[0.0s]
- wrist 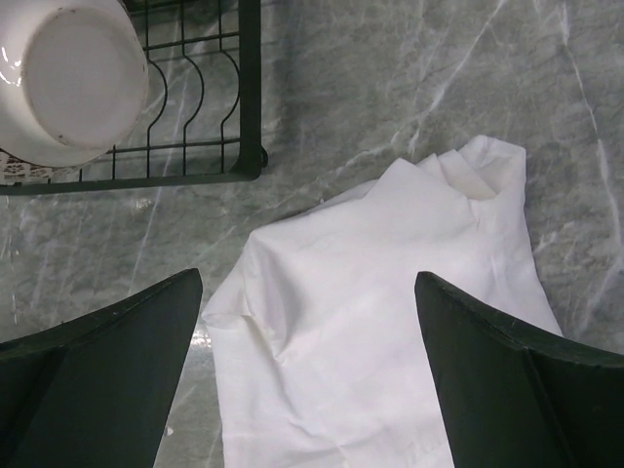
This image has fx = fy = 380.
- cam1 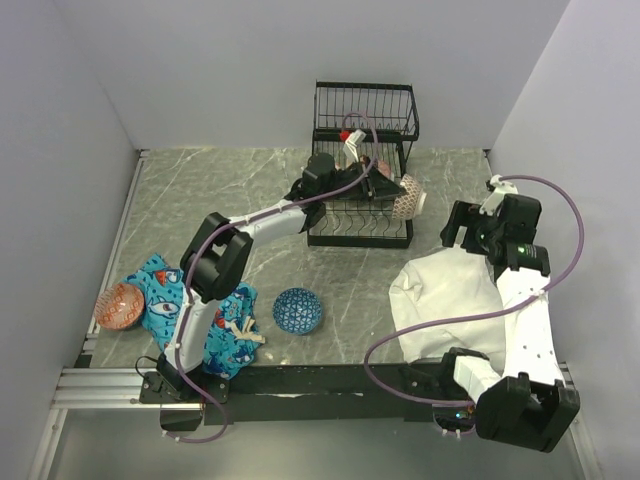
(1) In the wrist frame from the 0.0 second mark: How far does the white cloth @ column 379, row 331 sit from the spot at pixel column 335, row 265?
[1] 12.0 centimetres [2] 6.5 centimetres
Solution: [2]
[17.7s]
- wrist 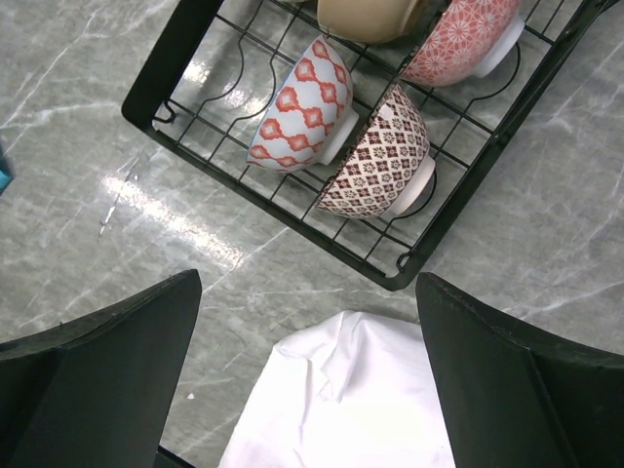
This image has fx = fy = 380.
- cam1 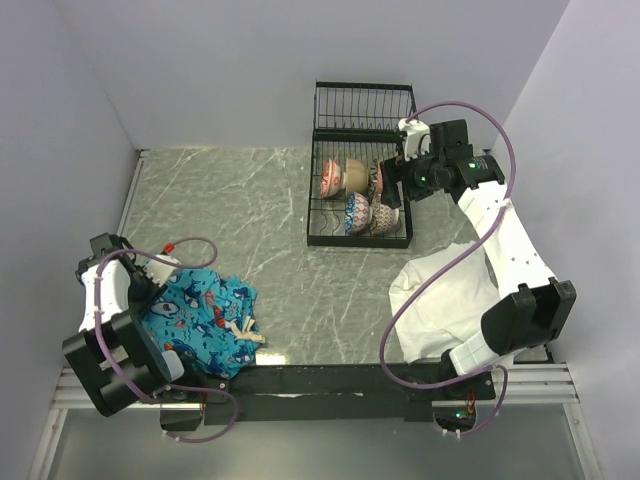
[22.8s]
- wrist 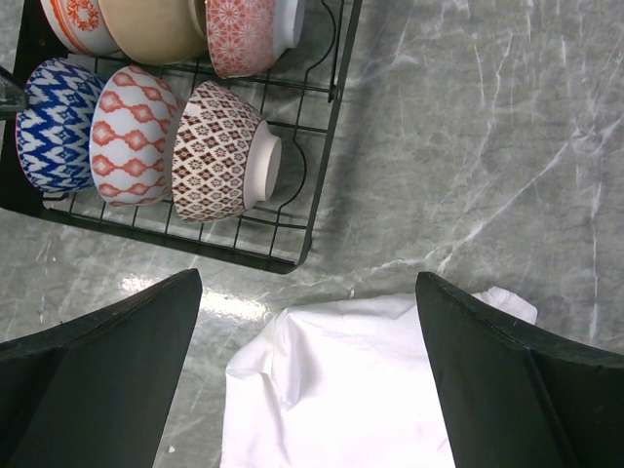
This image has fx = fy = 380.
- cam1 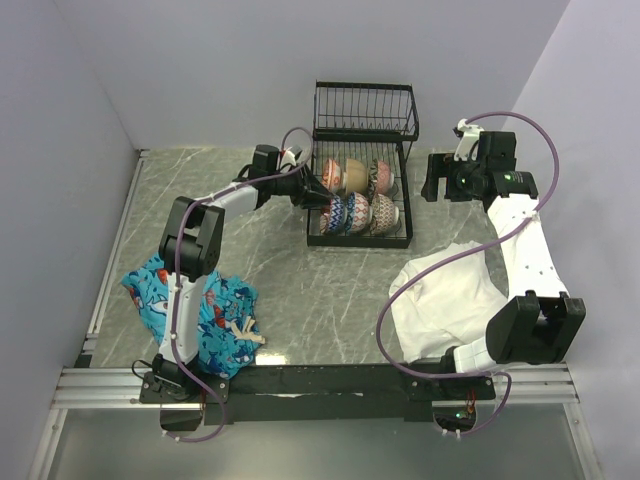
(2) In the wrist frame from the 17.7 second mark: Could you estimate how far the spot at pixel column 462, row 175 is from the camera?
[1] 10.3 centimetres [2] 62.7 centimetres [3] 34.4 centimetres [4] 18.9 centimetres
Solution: [3]
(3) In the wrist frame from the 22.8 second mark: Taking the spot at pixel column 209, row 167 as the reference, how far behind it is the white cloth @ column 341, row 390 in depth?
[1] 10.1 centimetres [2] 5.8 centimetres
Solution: [1]
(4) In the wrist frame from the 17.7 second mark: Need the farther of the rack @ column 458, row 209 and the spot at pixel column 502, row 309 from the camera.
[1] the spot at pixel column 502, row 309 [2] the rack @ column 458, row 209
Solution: [1]
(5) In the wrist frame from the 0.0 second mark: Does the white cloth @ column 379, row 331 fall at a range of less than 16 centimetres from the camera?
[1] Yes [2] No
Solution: [2]
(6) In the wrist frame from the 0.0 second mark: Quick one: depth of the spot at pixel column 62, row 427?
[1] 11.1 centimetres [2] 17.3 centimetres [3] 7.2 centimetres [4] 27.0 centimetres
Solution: [3]
